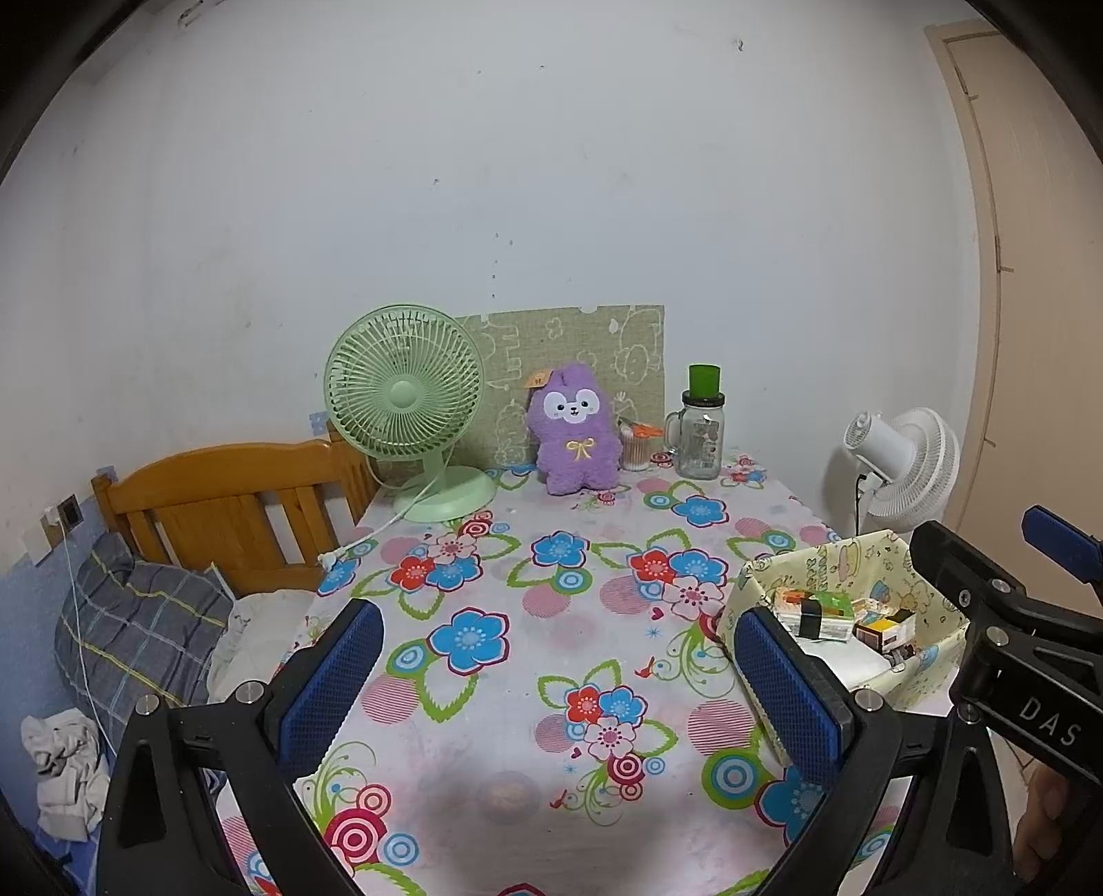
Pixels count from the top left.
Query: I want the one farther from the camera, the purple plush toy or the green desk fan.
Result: The purple plush toy lies farther out.
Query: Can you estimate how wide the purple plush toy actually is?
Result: 0.12 meters
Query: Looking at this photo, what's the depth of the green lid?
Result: It's 0.63 meters away.
